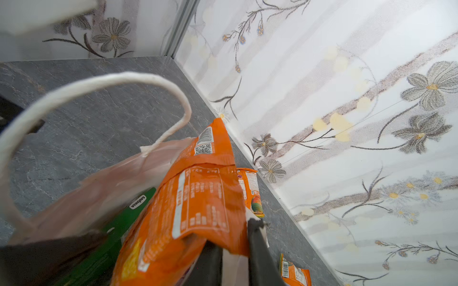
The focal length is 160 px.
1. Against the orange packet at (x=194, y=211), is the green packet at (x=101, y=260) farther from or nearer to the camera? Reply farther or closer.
farther
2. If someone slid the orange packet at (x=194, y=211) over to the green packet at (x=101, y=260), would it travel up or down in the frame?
down
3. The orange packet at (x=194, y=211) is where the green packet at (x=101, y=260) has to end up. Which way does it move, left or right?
right
